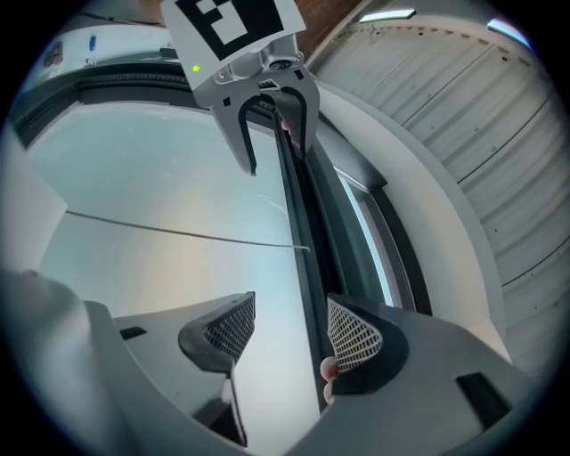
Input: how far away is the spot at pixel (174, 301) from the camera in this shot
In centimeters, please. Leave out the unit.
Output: 10.8
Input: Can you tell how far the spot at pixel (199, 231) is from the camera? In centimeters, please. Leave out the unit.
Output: 15.8
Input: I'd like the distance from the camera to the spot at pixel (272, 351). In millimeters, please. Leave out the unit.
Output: 134
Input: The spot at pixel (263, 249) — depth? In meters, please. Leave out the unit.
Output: 0.197
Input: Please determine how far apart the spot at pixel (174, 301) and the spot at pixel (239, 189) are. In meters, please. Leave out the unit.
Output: 0.191
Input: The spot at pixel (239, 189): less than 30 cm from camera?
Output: yes
